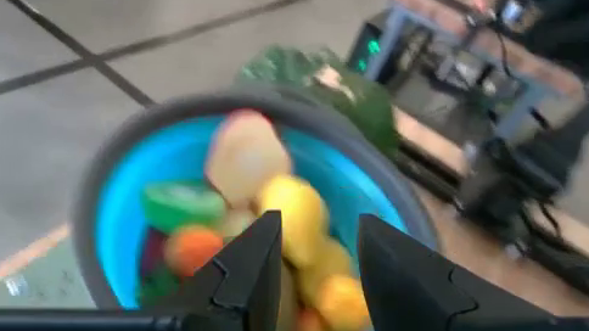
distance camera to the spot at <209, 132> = 0.258 m
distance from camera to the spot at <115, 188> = 0.201 m
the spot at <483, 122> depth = 2.611 m
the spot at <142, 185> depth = 0.218 m
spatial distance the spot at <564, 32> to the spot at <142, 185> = 0.266 m
